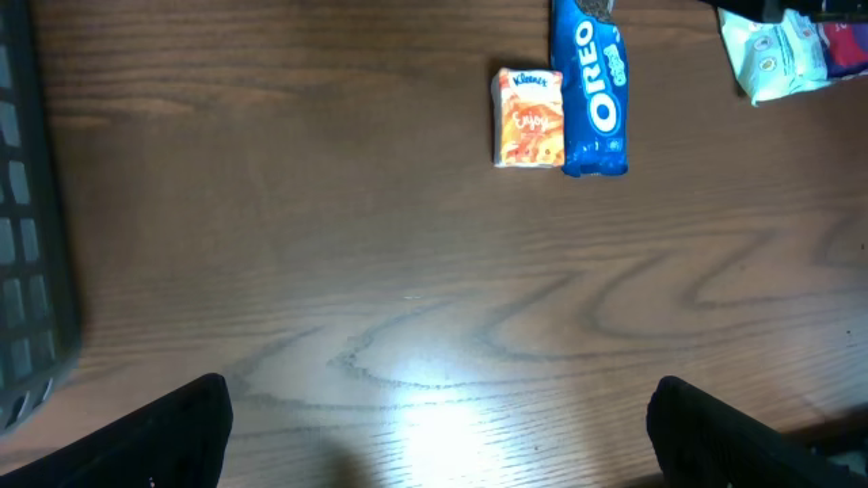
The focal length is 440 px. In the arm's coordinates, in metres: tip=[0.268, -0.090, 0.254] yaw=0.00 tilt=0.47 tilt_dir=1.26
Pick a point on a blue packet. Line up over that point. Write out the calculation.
Blue packet: at (589, 53)
Going straight down, the gripper lands at: (386, 282)
Offset right in the picture ≈ 0.153 m
Offset up in the picture ≈ 0.179 m
Picture right, in the arm's axes = (cos(yaw), sin(yaw)) = (cos(0.00), sin(0.00)) = (1.000, 0.000)
Picture up, in the arm's axes = (-sin(yaw), cos(yaw)) = (0.000, 1.000)
Move = offset right × picture right + offset up × picture up = 0.153 × (1.000, 0.000) + 0.179 × (0.000, 1.000) = (0.153, 0.179) m
New position = tip + move = (0.268, -0.090) + (0.153, 0.179) = (0.421, 0.089) m
Distance to move = √(0.153² + 0.179²) = 0.235 m
Lined up before the move (within 0.02 m)? 0.235 ≥ 0.02, so no
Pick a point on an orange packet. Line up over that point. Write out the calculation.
Orange packet: at (525, 90)
Going straight down, the gripper lands at: (386, 282)
Offset right in the picture ≈ 0.103 m
Offset up in the picture ≈ 0.149 m
Picture right, in the arm's axes = (cos(yaw), sin(yaw)) = (cos(0.00), sin(0.00)) = (1.000, 0.000)
Picture up, in the arm's axes = (-sin(yaw), cos(yaw)) = (0.000, 1.000)
Move = offset right × picture right + offset up × picture up = 0.103 × (1.000, 0.000) + 0.149 × (0.000, 1.000) = (0.103, 0.149) m
New position = tip + move = (0.268, -0.090) + (0.103, 0.149) = (0.371, 0.059) m
Distance to move = √(0.103² + 0.149²) = 0.181 m
Lined up before the move (within 0.02 m)? 0.181 ≥ 0.02, so no
